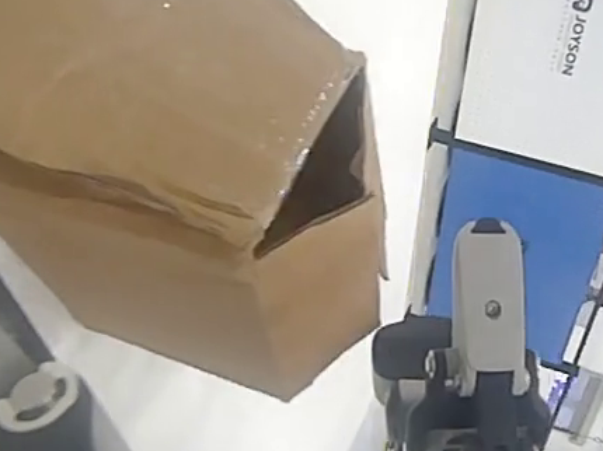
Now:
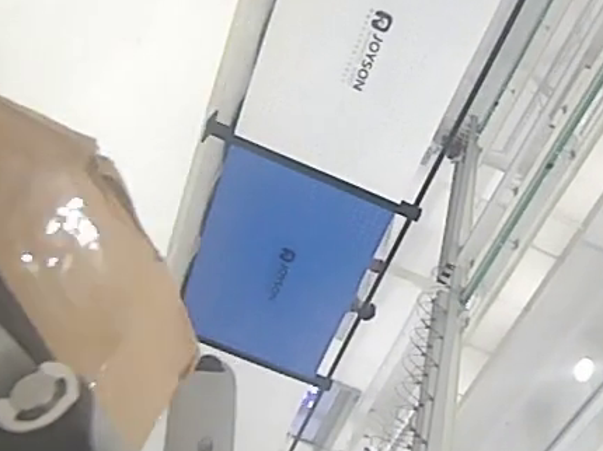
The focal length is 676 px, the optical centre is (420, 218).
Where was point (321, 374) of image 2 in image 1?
[567, 361]
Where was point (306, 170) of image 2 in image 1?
[528, 161]
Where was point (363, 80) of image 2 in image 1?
[572, 64]
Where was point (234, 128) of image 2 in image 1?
[454, 131]
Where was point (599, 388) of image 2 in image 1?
out of view
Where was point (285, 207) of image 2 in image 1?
[513, 200]
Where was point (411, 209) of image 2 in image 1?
out of view
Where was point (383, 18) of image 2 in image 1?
out of view
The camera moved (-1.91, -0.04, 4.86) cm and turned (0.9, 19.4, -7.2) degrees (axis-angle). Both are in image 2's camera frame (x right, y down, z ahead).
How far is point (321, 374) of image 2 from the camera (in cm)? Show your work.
Same point in image 1: (567, 361)
Lens distortion: small
Corrected for the turn = (567, 361) rotated by (-0.9, -19.4, 7.2) degrees = (316, 373)
Disparity in x = 316 - 321 = -5 px, too small to triangulate
Estimated depth ≈ 433.7 cm
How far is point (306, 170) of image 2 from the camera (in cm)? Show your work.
Same point in image 1: (528, 161)
Lens distortion: small
Corrected for the turn = (528, 161) rotated by (-0.9, -19.4, 7.2) degrees = (303, 171)
Disparity in x = 303 - 306 = -3 px, too small to triangulate
Estimated depth ≈ 352.5 cm
